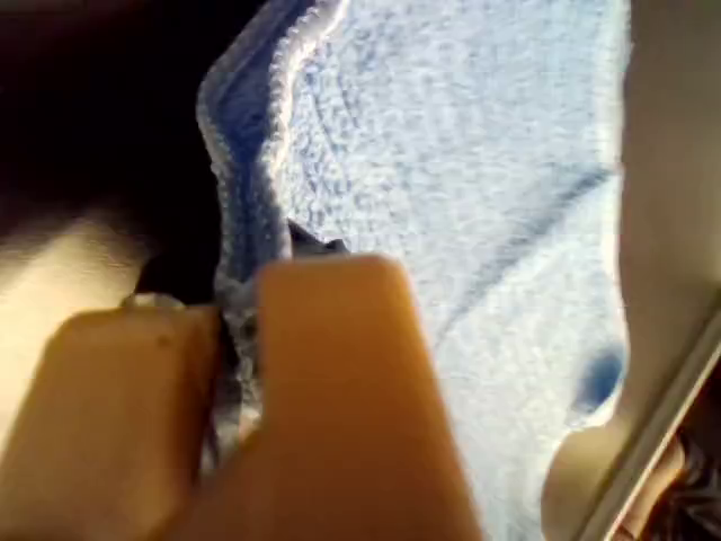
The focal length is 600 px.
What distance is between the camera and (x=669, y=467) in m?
0.874

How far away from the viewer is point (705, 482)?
890 mm

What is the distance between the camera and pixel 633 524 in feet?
2.694
